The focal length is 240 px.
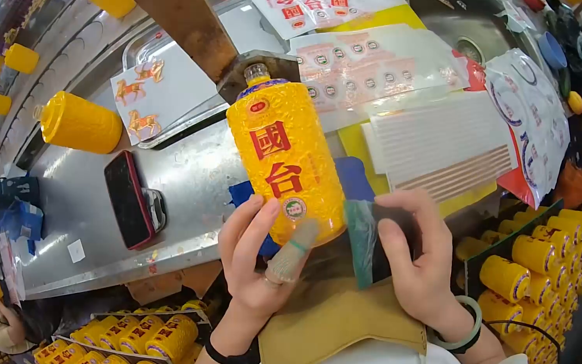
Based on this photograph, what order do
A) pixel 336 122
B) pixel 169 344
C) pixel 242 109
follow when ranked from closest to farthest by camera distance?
pixel 242 109 < pixel 336 122 < pixel 169 344

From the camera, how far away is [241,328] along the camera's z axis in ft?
0.840

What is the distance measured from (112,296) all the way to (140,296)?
17.81 inches

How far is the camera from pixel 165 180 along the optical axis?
1.175 ft

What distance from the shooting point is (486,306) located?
389 mm

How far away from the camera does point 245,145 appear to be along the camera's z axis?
0.701 ft

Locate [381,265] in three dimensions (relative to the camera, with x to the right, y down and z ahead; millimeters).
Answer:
(90, 81, 214)

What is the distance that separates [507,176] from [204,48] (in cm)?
48.7

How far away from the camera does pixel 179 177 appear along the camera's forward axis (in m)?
0.354

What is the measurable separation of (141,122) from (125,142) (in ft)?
0.214

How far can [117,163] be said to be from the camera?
13.85 inches

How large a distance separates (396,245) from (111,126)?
1.535 ft

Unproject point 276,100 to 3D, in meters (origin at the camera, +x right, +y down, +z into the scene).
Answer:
(-0.012, -0.071, 0.198)

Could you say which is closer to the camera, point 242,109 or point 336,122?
point 242,109

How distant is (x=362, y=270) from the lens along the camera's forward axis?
0.708 ft

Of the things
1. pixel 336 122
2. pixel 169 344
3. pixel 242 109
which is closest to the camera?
pixel 242 109

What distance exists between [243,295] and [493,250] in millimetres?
645

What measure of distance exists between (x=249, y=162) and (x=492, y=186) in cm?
38.4

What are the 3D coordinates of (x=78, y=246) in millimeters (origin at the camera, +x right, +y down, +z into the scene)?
(-498, 143, 378)

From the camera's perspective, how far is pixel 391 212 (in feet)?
0.663

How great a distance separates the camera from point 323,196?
213mm

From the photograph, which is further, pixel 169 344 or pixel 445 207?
pixel 169 344
